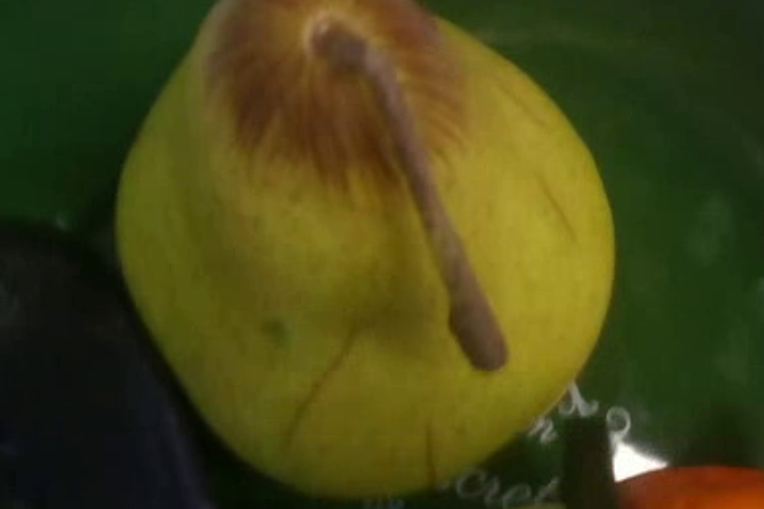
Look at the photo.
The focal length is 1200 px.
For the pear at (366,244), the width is 8 centimetres.
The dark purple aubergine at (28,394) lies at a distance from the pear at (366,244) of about 7 centimetres.
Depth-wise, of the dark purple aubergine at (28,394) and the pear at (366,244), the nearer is the pear.
